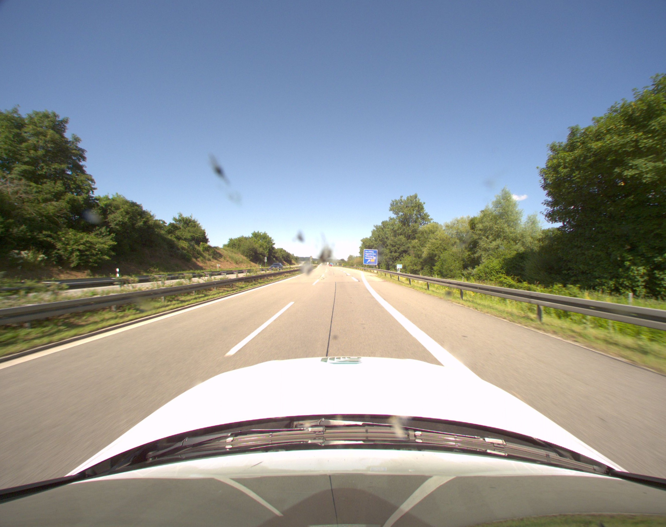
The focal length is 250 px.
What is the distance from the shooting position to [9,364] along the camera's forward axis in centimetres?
416

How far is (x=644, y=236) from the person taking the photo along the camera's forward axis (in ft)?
47.3

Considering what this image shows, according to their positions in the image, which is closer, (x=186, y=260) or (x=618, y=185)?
(x=618, y=185)

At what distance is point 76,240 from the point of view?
22.8m

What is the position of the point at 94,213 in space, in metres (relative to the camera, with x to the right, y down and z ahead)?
(-26.42, -5.16, 27.13)

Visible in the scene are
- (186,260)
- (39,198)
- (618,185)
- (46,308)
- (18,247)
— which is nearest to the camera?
(46,308)

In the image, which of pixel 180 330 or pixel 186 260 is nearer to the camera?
pixel 180 330

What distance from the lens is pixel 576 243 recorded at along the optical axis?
18234 mm

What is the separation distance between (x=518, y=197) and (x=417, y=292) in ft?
97.7

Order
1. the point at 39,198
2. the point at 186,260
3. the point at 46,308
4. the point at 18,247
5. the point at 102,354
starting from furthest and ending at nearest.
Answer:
the point at 186,260, the point at 39,198, the point at 18,247, the point at 46,308, the point at 102,354

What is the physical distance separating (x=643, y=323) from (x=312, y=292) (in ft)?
38.7

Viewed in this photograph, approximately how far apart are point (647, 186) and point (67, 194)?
4549cm

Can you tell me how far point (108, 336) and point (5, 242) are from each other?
24957 millimetres

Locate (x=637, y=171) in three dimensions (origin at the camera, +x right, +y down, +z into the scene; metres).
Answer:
(14.53, -4.31, 12.07)

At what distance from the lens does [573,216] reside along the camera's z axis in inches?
716

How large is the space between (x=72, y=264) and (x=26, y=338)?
79.6 feet

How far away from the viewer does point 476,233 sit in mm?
35298

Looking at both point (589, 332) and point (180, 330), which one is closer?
point (589, 332)

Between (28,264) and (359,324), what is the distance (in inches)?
1095

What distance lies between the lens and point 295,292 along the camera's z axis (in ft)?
45.9

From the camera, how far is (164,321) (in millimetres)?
7181

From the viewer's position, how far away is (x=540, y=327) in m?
5.58

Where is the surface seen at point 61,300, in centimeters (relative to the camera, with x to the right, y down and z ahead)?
(-673, 92, 608)
